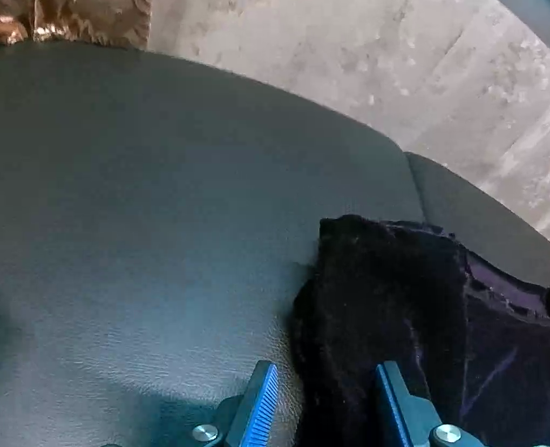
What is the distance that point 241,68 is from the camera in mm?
389

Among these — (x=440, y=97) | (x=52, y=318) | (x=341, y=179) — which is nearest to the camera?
(x=52, y=318)

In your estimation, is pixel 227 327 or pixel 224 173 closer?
pixel 227 327

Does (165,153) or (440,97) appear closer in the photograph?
(165,153)

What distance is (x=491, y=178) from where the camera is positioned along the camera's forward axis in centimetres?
44.0

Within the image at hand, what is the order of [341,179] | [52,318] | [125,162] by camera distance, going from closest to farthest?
[52,318] < [125,162] < [341,179]

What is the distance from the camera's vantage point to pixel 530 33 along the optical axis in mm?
272

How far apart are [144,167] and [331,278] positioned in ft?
0.43

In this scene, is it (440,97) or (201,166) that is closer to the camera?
(201,166)

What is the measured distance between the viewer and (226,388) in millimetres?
128

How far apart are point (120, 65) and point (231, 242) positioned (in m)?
0.22

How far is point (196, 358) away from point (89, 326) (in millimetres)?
51

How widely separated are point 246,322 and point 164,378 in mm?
48

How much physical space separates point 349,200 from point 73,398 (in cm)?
21.8

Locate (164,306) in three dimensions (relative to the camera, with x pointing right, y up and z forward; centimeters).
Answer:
(-5.2, -3.6, 14.5)

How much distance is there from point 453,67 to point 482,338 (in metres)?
0.33

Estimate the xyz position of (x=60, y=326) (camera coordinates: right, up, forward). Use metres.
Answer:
(-0.096, -0.039, 0.119)

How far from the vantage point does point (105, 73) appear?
0.819 ft

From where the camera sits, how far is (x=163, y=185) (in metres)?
0.19

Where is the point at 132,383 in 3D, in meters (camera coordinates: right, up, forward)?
(-0.061, -0.062, 0.116)

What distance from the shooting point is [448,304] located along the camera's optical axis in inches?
5.37

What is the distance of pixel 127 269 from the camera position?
0.15m

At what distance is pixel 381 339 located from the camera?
131 millimetres
